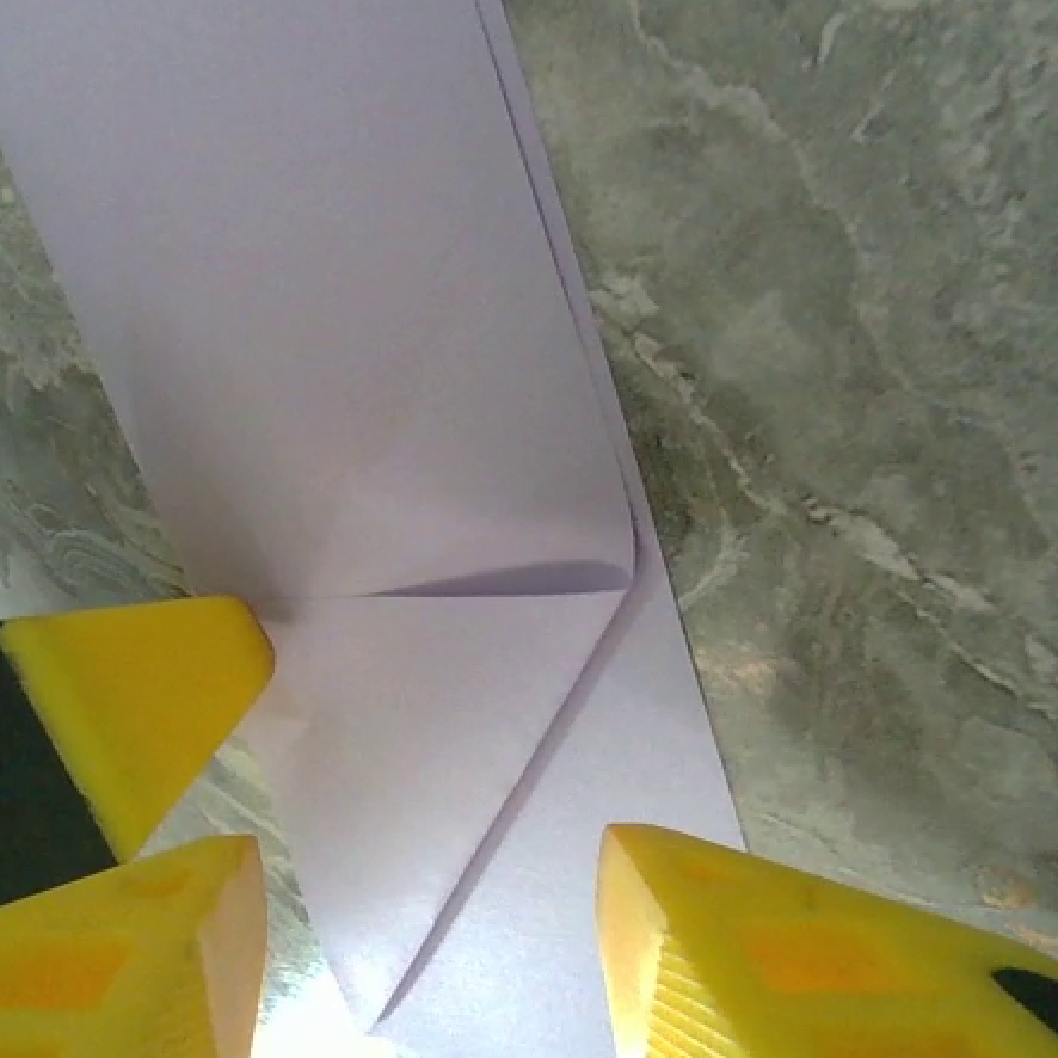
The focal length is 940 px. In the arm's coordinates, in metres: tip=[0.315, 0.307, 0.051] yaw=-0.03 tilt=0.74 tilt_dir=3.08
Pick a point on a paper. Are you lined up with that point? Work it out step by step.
Paper: at (273, 151)
Spot straight below the gripper: (614, 722)
Gap right in the picture ~ -0.053 m
Gap up in the picture ~ 0.065 m
Picture right, in the arm's axes = (cos(yaw), sin(yaw)) = (cos(-0.03), sin(-0.03)) = (1.000, -0.030)
Picture up, in the arm's axes = (-sin(yaw), cos(yaw)) = (0.030, 1.000)
Move = gap right * picture right + gap up * picture up = -0.053 * (1.000, -0.030) + 0.065 * (0.030, 1.000) = (-0.051, 0.067) m
Goal = tip + move = (0.315, 0.307) + (-0.051, 0.067) = (0.264, 0.374) m
Distance to move = sqrt((-0.051)**2 + 0.067**2) = 0.084 m
Lined up (within 0.02 m)? 0.084 >= 0.02, so no
